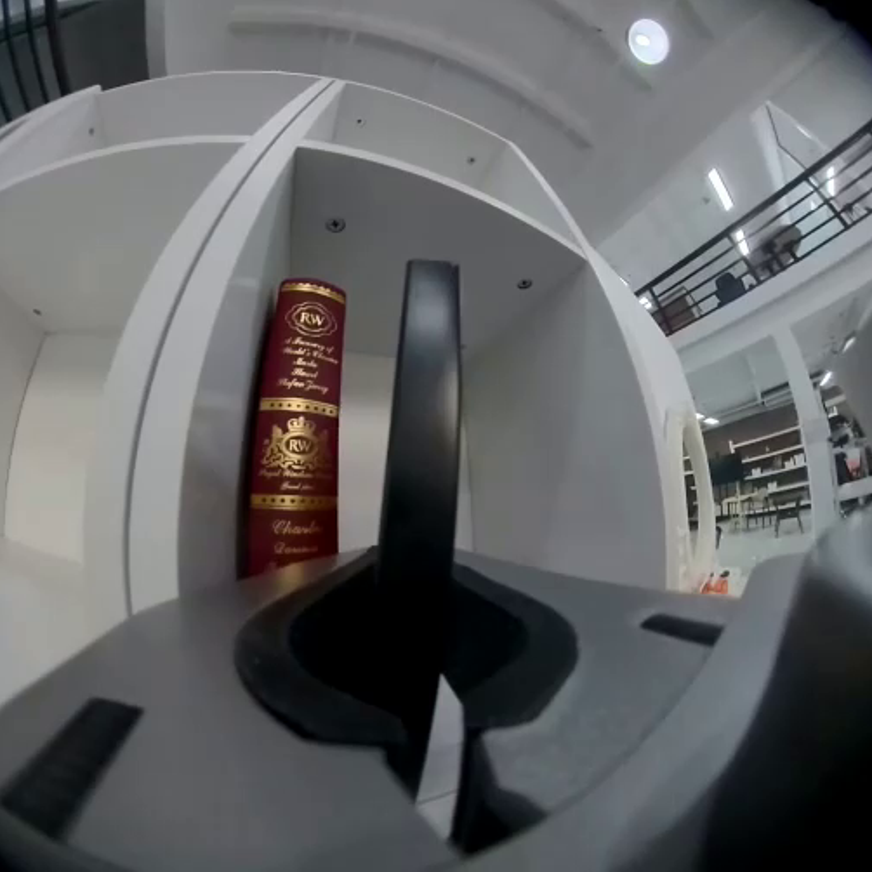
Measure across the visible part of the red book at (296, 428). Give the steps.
True size: about 4.3 cm
Edges: (253, 427), (338, 430)
Size in the image = sqrt((338 - 253)^2 + (430 - 427)^2) = 85 px
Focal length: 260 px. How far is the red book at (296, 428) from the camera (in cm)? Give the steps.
Depth = focal length * true size / size in the image = 260 * 4.3 / 85 = 13.2 cm
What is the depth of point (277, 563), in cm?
10.4
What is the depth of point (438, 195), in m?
0.150
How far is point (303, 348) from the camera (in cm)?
13.7
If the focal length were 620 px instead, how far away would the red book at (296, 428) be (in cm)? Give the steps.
Depth = focal length * true size / size in the image = 620 * 4.3 / 85 = 31.4 cm
